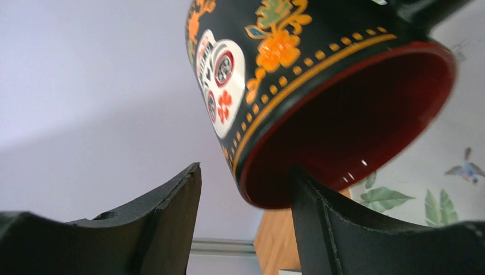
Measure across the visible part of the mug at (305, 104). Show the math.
True size: about 11.5 cm
Edges: (205, 104), (443, 104)
Size in pixels = 443 - 205 = 238 px
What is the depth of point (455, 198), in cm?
21.8
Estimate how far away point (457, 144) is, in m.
0.223
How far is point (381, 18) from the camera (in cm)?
8.6
